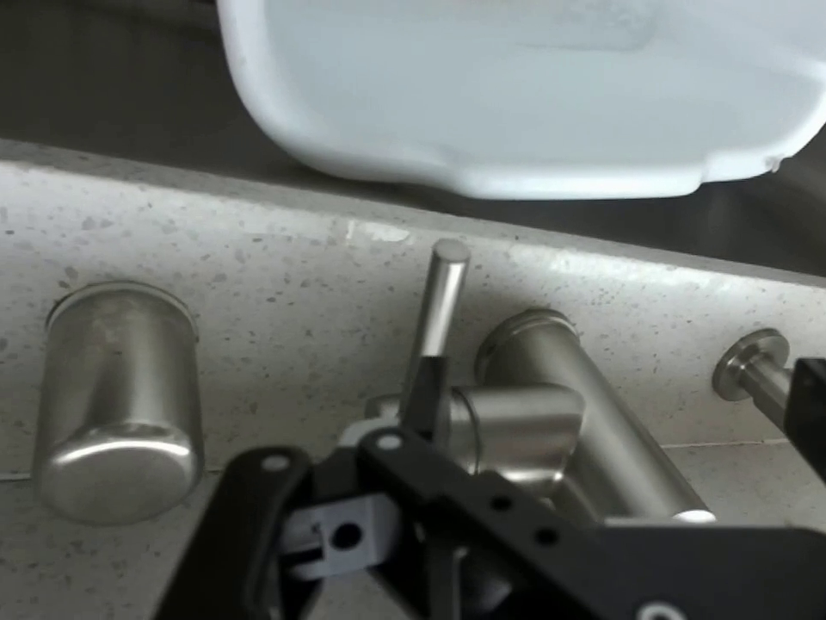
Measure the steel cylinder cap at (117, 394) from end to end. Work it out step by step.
True size ~ 7.8 cm
Edges: (117, 282), (117, 524)
Size in pixels = 524 - 282 = 242 px
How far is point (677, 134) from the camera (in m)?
0.33
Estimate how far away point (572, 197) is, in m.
0.29
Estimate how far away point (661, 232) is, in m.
0.34
